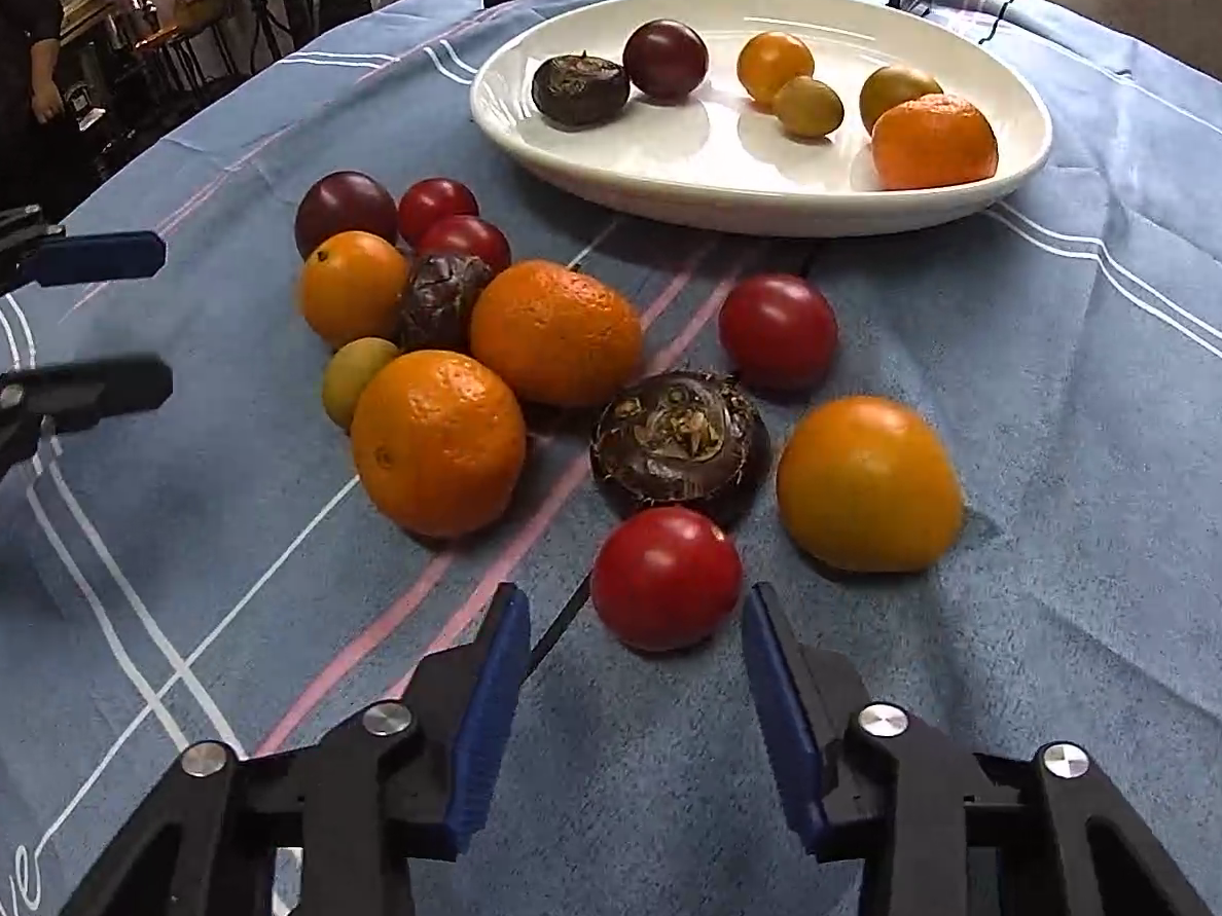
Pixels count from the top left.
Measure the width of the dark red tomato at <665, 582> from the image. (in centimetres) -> 2.9 centimetres
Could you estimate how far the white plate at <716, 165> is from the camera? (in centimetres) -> 23.0 centimetres
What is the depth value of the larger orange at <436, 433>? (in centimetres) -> 12.8 centimetres
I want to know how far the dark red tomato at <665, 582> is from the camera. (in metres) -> 0.116 metres
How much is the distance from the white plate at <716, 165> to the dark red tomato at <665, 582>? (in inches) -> 7.0 inches
